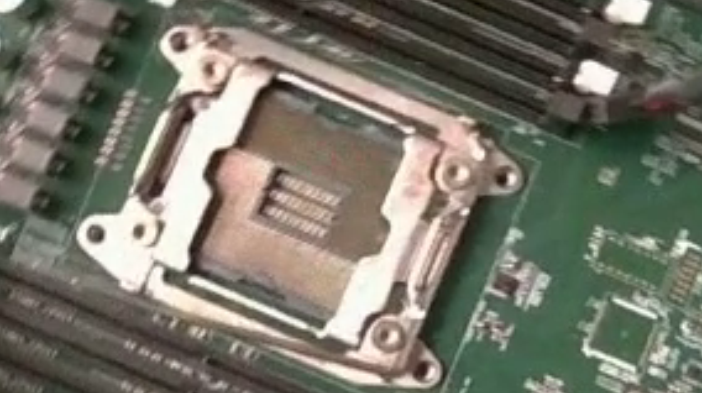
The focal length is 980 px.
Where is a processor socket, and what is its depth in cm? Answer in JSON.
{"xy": [292, 213], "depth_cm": 25.8}
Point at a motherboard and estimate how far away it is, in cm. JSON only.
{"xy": [189, 285], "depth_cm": 25.8}
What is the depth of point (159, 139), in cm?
25.4
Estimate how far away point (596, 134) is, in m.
0.263
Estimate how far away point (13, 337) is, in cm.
25.7
